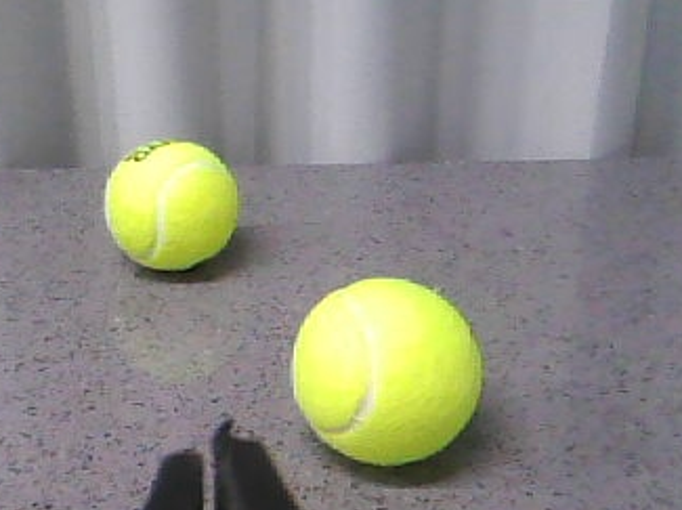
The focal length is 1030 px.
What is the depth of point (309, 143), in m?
0.690
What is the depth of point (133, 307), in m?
0.503
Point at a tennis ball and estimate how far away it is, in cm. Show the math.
Position in the image: (387, 359)
Endpoints: (319, 303), (453, 437)
Size in pixels = √((453 - 319)² + (437 - 303)²) = 190 px
Actual size ≈ 6.5 cm
Depth = focal length × actual size / size in pixels = 1030 × 6.5 / 190 = 35.2 cm
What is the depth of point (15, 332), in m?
0.485
